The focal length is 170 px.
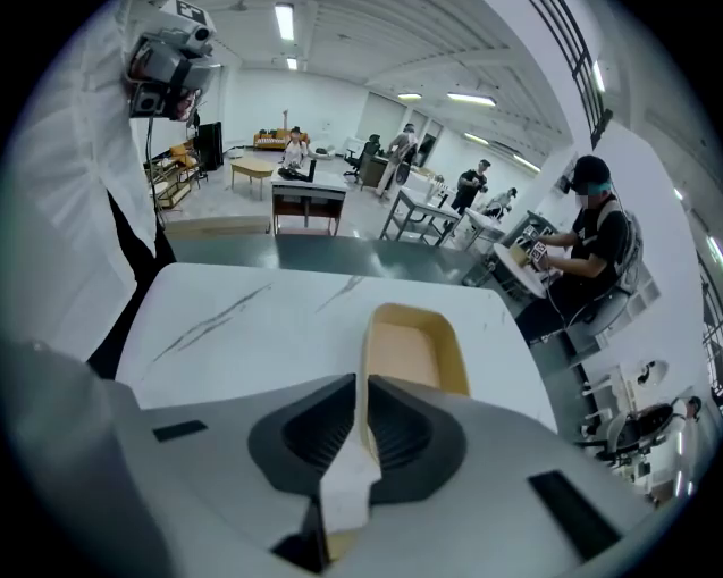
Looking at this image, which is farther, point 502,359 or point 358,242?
point 358,242

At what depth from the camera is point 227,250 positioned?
4.020 feet

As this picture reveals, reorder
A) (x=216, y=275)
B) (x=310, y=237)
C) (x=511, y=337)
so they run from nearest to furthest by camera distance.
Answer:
(x=216, y=275), (x=511, y=337), (x=310, y=237)

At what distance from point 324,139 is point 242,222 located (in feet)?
13.67

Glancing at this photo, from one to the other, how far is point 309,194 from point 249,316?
1.32 metres

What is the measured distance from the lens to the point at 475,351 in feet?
0.82

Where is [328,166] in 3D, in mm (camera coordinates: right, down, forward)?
(-791, -2915, 3521)

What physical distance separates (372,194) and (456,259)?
6.970ft

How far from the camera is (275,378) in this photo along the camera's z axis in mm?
155

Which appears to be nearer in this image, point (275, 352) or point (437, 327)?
point (275, 352)

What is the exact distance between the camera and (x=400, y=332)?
230 mm

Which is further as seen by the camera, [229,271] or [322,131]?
[322,131]

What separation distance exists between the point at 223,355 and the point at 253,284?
0.10m

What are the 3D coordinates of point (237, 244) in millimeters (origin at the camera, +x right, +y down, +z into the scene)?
(-1083, -385, 1288)

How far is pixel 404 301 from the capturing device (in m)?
0.27

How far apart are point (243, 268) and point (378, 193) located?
3542 mm

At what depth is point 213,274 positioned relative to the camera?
200mm

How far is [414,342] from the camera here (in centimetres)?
22.7

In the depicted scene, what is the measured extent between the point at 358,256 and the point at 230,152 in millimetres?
4731

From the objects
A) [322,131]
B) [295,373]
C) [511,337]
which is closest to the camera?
[295,373]

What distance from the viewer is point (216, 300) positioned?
181mm

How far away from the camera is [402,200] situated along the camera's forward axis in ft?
5.80

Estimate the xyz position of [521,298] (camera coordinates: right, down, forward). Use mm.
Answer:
(2528, 149, 2111)
